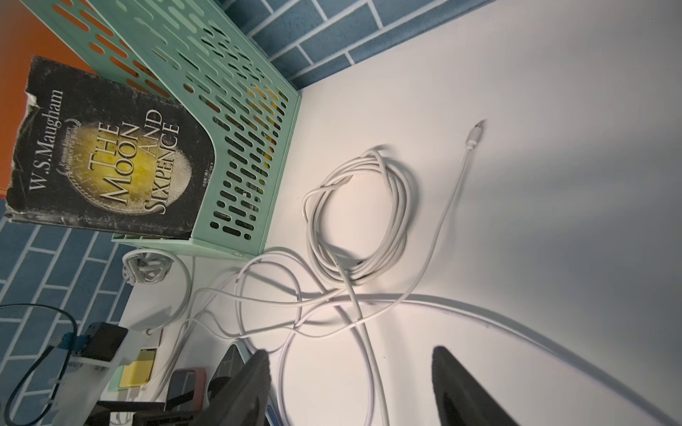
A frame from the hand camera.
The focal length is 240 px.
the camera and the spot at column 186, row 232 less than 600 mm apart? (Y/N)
Y
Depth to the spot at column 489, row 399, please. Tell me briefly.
Looks like 68 mm.
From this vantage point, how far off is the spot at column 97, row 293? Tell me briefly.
It's about 525 mm away.
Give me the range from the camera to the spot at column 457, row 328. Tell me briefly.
Close to 174 mm.
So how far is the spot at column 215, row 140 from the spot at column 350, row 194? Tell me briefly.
Roughly 171 mm in a straight line.
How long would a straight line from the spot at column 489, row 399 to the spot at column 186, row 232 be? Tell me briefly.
I get 334 mm.
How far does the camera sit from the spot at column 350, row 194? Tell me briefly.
275 mm or so.
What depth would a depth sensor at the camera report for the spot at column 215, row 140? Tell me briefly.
About 280 mm.
